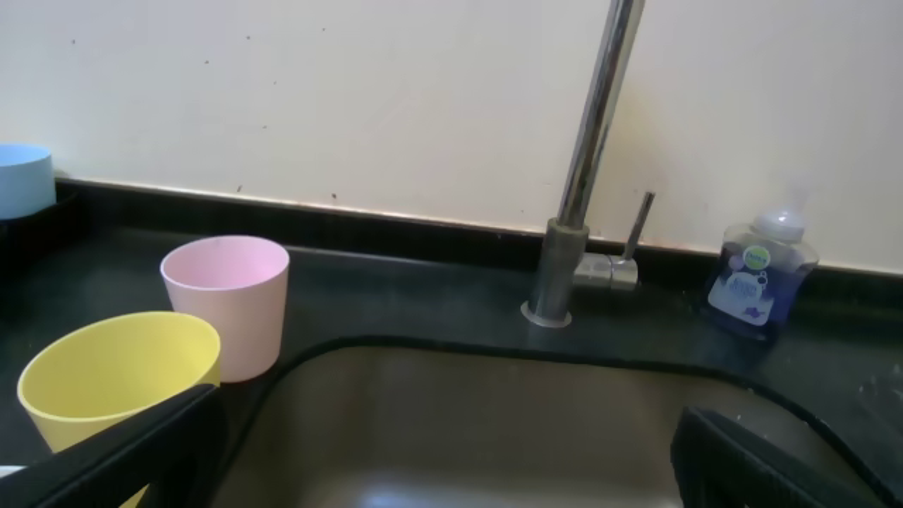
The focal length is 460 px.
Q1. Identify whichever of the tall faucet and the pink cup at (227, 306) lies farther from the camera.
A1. The tall faucet

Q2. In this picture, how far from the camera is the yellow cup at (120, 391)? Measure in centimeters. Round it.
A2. 23 cm

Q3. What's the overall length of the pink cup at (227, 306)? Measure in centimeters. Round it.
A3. 10 cm

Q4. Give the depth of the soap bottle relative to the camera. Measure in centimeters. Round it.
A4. 39 cm

